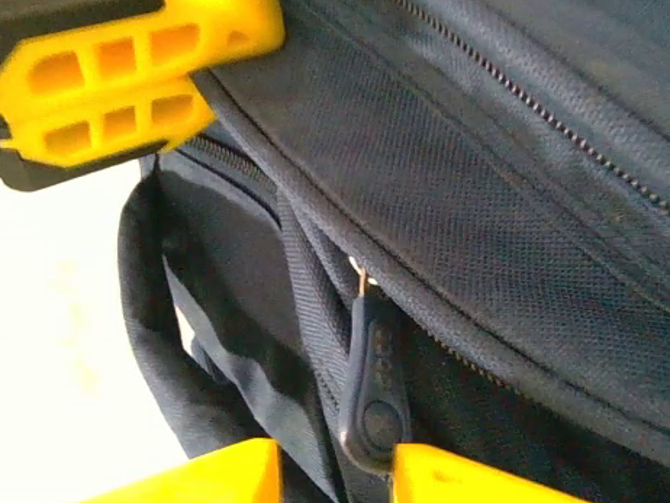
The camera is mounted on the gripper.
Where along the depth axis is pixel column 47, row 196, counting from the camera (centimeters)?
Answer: Around 41.6 cm.
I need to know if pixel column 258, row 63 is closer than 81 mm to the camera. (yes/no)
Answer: No.
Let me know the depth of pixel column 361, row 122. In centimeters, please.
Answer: Around 11.9 cm.
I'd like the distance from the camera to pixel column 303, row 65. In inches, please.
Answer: Around 4.9 in.
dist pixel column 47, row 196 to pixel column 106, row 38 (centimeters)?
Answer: Around 35.6 cm.
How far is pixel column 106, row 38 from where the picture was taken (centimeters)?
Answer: Around 10.3 cm.
